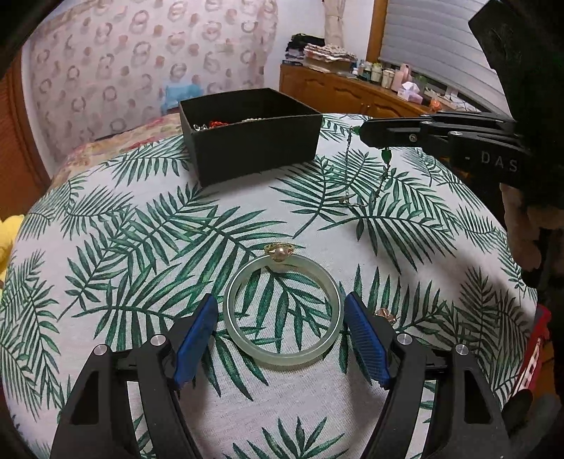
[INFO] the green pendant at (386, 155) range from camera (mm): 143
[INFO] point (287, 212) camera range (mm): 178
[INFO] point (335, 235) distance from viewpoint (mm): 167
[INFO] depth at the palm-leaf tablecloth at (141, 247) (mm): 143
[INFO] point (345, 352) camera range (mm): 112
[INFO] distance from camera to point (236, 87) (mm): 1640
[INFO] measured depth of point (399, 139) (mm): 109
